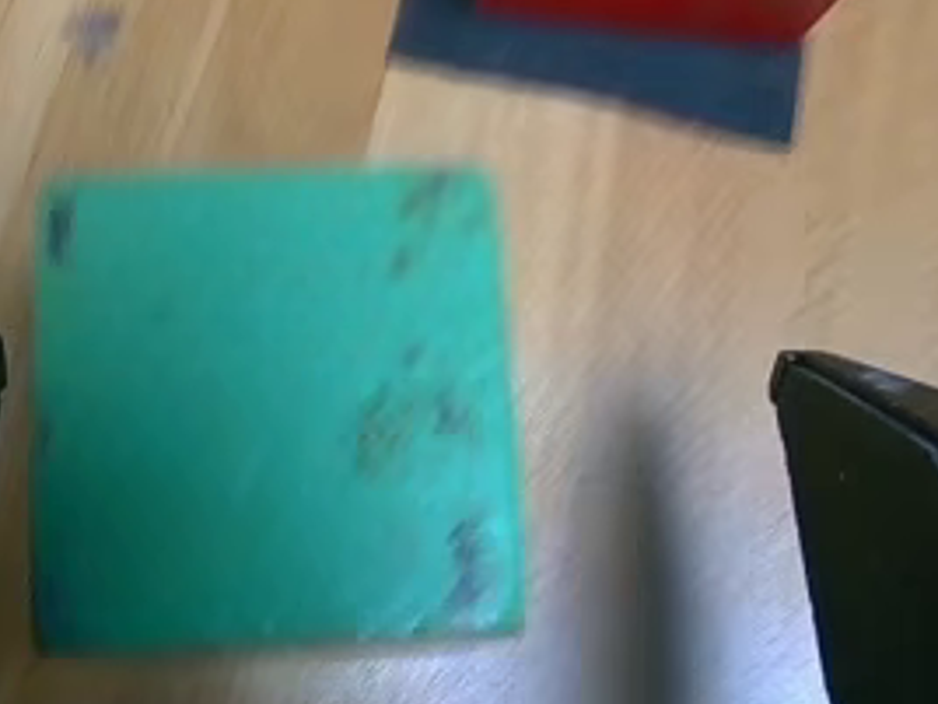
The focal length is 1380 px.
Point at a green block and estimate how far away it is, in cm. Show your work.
Position in the image: (274, 355)
Edges: (267, 173), (281, 642)
Size in the image = sqrt((281 - 267)^2 + (642 - 173)^2) = 469 px
Physical size: about 3.8 cm
Distance from the camera = focal length * physical size / size in the image = 1380 * 3.8 / 469 = 11.2 cm
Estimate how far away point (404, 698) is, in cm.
14.2
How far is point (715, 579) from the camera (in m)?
0.145
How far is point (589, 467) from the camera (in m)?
0.148
